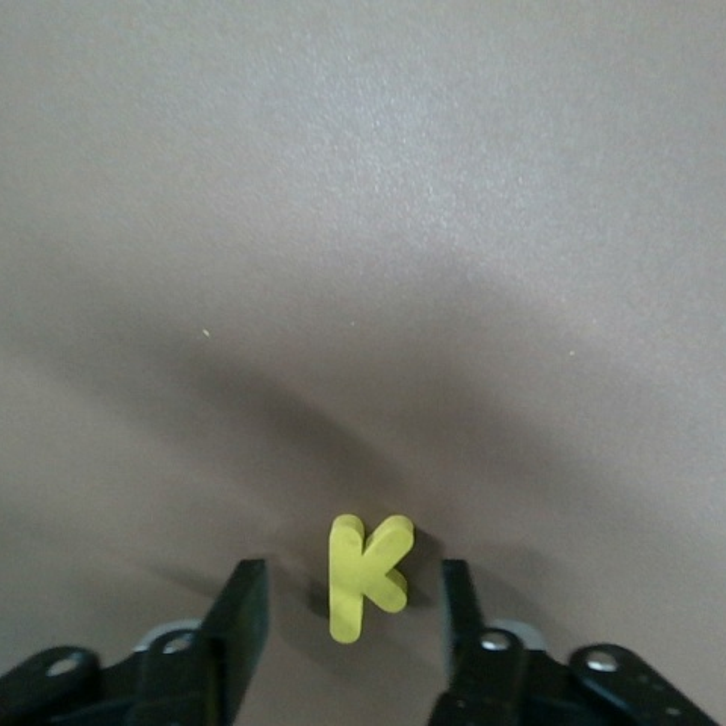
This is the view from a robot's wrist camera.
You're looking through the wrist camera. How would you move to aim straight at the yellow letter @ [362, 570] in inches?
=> 0.1 to the right and 0.4 up
